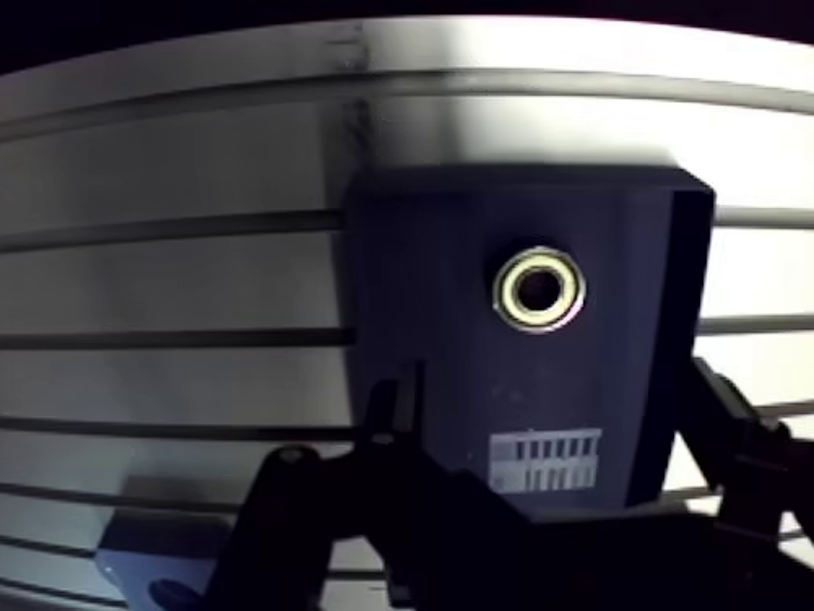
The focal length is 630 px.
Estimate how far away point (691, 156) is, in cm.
22.0
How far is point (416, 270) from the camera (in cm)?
23.4
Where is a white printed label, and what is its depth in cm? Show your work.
Position in the image: (543, 460)
Edges: (490, 463), (597, 459)
Apparent size = sqrt((597 - 490)**2 + (463 - 459)**2) = 107 px
Real size ~ 5.0 cm
Depth = focal length * real size / apparent size = 630 * 5.0 / 107 = 29.4 cm
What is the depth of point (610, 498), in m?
0.29
